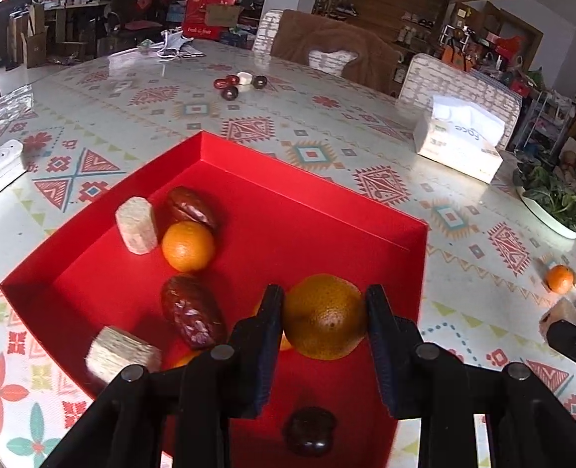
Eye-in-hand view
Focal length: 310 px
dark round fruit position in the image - column 310, row 430
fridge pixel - not in the image
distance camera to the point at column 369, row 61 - 80.8 centimetres
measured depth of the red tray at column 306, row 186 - 27.0 centimetres
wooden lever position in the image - not in view
